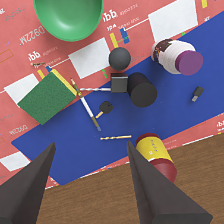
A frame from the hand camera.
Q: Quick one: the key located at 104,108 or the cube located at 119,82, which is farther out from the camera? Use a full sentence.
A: In terms of distance to the camera, between the cube located at 119,82 and the key located at 104,108 the larger belongs to the key.
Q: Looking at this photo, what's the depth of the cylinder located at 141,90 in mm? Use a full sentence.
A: The camera is separated from the cylinder located at 141,90 by 269 millimetres.
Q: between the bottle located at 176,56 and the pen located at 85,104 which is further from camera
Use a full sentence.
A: Comparing the pen located at 85,104 and the bottle located at 176,56, the more distant object is the pen.
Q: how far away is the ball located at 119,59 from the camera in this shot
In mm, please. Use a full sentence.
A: The ball located at 119,59 lies at roughly 267 millimetres from the camera.
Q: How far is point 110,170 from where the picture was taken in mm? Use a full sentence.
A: From the viewpoint of this photo, point 110,170 is 1535 millimetres away.
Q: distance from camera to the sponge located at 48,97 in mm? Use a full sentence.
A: The sponge located at 48,97 appears at a camera distance of 303 millimetres.
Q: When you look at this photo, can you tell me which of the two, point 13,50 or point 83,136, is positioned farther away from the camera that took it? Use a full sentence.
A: For point 13,50 versus point 83,136, the deeper object is point 83,136.
